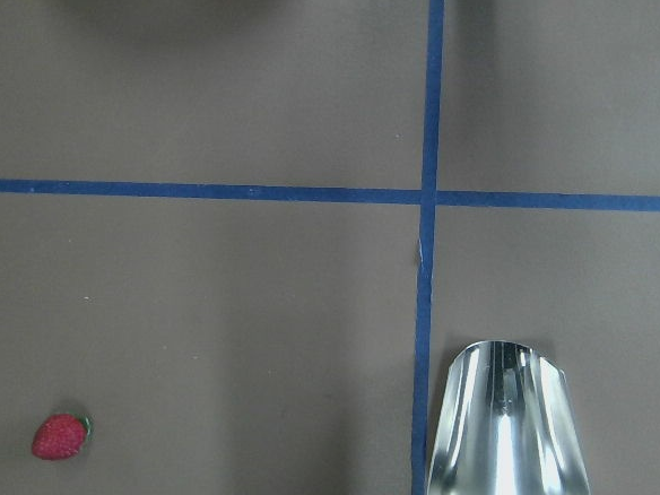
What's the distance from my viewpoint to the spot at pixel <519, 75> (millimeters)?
344
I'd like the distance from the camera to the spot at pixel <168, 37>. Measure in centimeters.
37.4
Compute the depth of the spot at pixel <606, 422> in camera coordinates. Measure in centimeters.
33.7
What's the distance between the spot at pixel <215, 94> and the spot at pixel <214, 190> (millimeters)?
68
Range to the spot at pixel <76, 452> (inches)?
14.6
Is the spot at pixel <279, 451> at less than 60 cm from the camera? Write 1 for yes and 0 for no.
1
